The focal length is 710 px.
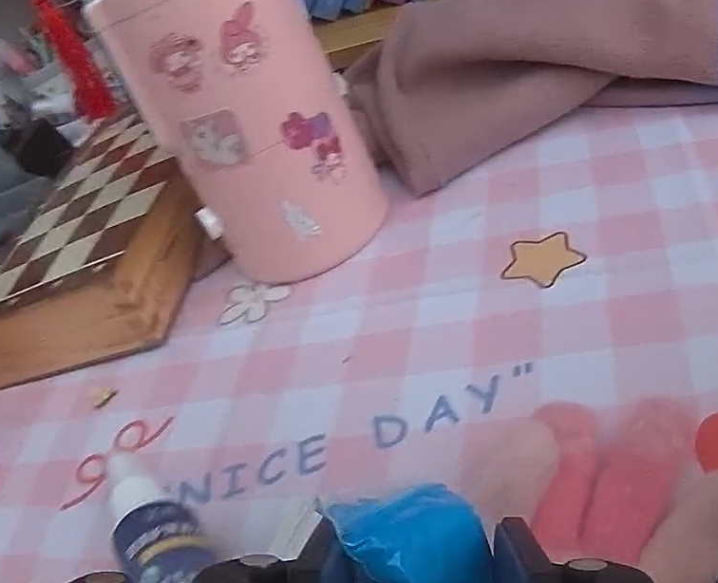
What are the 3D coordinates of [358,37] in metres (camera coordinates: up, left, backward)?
(0.175, 0.003, -0.467)

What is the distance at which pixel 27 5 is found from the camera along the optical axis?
749mm

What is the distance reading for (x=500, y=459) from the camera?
0.204m

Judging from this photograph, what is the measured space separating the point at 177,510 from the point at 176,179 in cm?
21.1

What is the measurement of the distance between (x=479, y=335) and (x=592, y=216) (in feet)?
0.265

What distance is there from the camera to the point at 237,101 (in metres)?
0.286

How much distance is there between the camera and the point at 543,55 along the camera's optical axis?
35.2 cm

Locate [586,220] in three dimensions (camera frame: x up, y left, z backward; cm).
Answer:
(3.2, -9.8, -29.7)

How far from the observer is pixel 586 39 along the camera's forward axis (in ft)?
1.116

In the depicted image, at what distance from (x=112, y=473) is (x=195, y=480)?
39mm

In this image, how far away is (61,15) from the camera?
476mm

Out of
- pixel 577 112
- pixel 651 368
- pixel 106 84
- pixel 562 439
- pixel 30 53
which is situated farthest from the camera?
pixel 30 53

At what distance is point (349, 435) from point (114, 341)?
15.2 cm

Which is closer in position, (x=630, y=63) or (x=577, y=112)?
(x=630, y=63)

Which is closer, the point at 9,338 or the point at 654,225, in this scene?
the point at 654,225

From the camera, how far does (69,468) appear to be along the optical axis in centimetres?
30.5

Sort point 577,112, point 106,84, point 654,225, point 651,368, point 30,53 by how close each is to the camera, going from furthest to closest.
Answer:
1. point 30,53
2. point 106,84
3. point 577,112
4. point 654,225
5. point 651,368

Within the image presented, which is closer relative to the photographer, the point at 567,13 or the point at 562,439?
the point at 562,439

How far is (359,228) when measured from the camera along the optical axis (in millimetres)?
337

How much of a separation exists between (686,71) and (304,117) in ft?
0.627

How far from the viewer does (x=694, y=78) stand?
322mm

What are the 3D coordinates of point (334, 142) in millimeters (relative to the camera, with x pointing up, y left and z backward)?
(67, 11, -317)

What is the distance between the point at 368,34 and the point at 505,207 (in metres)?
0.205
